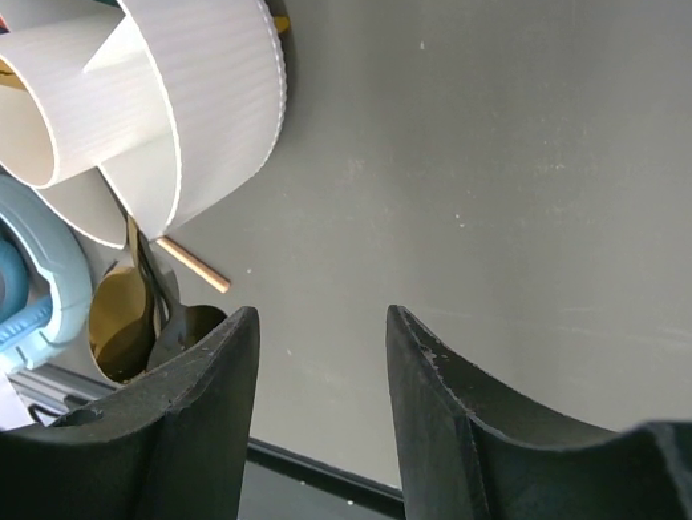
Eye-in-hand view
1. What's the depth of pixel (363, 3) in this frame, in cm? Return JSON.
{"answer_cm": 23.1}
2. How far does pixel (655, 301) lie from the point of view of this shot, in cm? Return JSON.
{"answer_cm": 23.3}
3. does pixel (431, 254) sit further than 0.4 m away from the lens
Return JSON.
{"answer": false}
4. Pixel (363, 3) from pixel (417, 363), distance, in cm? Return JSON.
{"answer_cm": 18.9}
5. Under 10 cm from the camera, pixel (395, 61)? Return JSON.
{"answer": false}
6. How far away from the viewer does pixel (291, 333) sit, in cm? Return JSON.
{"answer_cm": 38.5}
